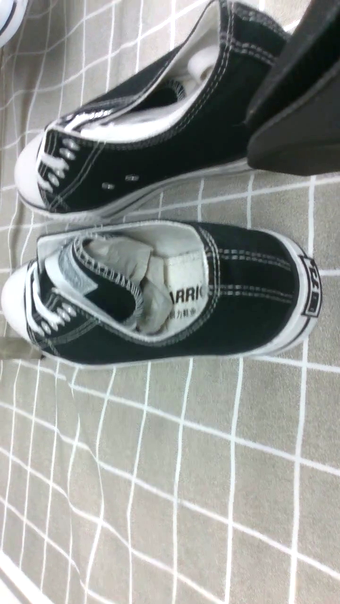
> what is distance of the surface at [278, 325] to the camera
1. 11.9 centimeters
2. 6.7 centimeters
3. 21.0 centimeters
3
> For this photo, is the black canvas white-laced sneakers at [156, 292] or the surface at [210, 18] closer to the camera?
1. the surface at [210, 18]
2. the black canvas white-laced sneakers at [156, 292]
1
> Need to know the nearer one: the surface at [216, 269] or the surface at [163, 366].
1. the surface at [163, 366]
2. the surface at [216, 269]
2
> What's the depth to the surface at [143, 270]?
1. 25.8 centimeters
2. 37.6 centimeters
1
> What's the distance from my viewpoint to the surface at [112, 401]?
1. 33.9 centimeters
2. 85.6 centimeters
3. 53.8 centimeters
1
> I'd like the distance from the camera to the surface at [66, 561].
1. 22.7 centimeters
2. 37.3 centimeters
2
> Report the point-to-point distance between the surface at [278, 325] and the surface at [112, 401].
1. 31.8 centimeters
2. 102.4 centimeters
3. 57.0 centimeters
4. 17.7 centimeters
4
